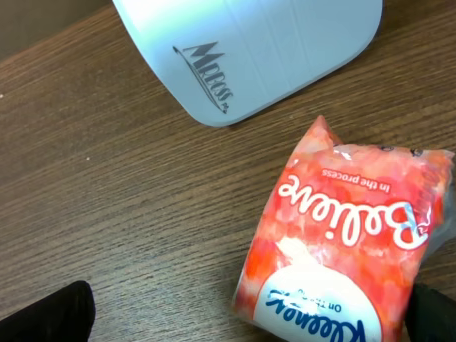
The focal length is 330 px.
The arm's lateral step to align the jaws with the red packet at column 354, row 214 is 2.9 cm to the right.
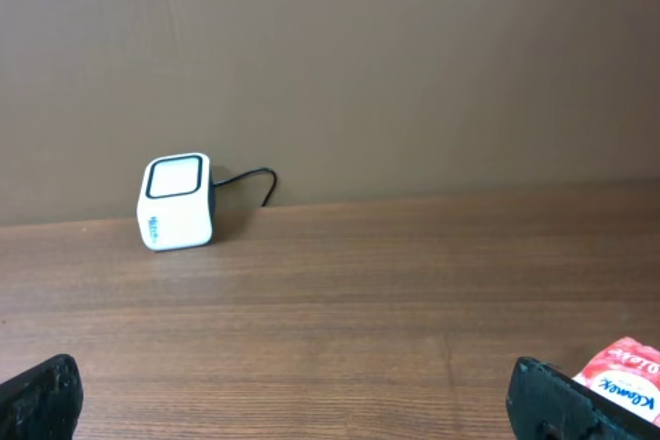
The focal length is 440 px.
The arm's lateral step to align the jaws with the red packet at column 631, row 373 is 20.4 cm to the right.
